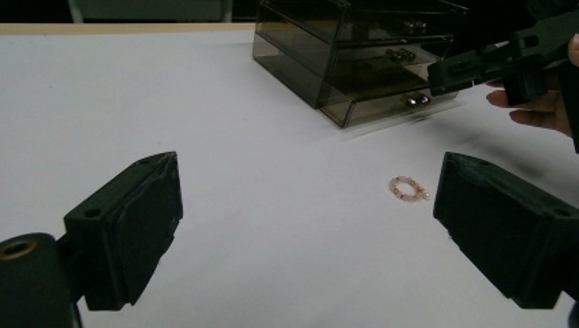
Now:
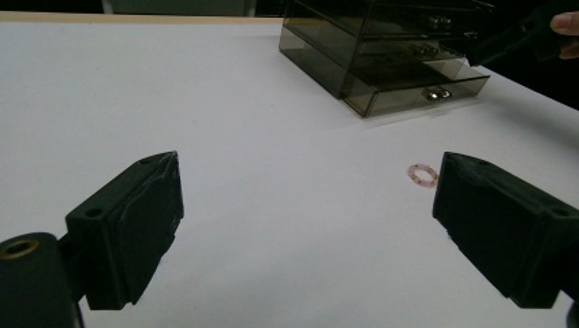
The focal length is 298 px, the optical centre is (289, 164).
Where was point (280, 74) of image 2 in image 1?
[254, 84]
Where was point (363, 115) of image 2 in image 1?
[342, 125]
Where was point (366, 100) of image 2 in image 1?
[344, 109]
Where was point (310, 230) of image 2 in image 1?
[286, 260]
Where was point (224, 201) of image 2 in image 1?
[190, 233]
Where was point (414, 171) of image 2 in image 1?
[396, 184]
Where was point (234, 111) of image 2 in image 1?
[203, 127]
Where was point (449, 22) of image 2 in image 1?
[425, 26]
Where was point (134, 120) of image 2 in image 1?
[89, 144]
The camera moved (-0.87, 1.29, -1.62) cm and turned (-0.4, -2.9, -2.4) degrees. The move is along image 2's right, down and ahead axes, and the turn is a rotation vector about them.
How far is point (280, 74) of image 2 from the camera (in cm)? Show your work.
Match in image 1: (254, 84)
Lens distortion: small
With the camera's turn undone = (254, 84) rotated by (0.4, 2.9, 2.4) degrees = (273, 81)
Parallax in x = 273 - 280 = -7 px, too small to triangulate
Depth by eye ≈ 35.2 cm
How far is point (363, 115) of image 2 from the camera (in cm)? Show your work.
Match in image 1: (342, 125)
Lens distortion: small
With the camera's turn undone = (342, 125) rotated by (0.4, 2.9, 2.4) degrees = (359, 125)
Parallax in y = 125 - 115 = 10 px
Pixels from centre = 125 - 164 = -39 px
Depth = (focal length · move down - pixels from centre · move ahead) / parallax = (298 · 1.29 - (-39) · (-1.62)) / 10 = (384.42 - 63.18) / 10 = 321.24 / 10 = 32.1 cm
